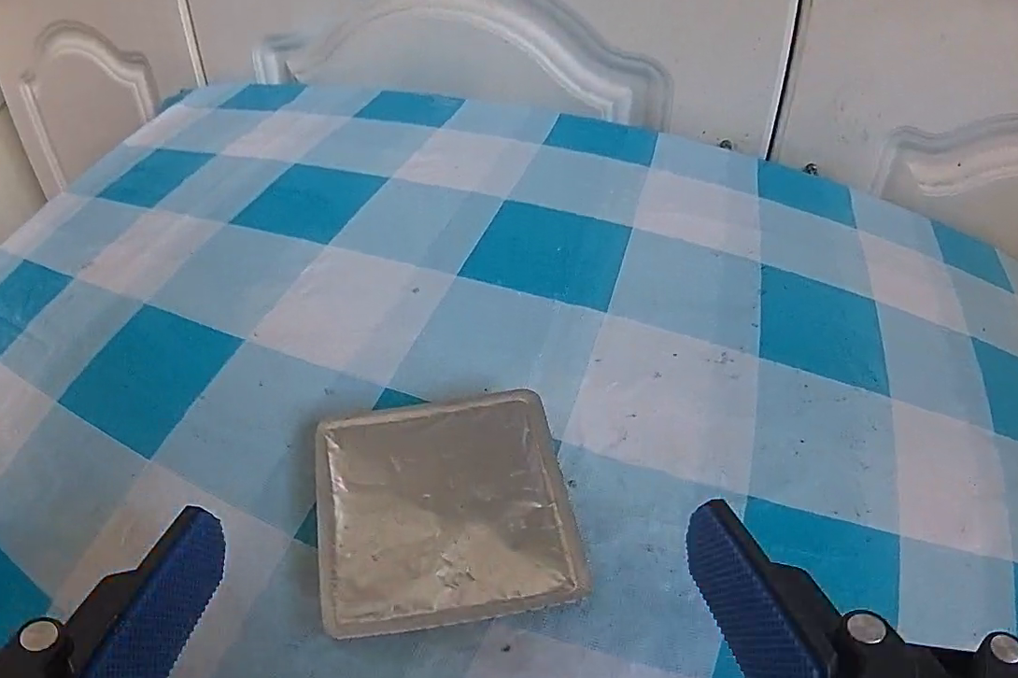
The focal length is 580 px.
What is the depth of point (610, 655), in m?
0.12
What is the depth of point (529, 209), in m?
0.24
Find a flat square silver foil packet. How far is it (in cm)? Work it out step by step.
Pixel: (446, 526)
Edges: (316, 533), (567, 495)
Apparent size = sqrt((567 - 316)^2 + (533 - 495)^2) = 254 px
Physical size: about 6.4 cm
Depth = focal length * physical size / apparent size = 580 * 6.4 / 254 = 14.6 cm
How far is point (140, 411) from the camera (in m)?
0.17
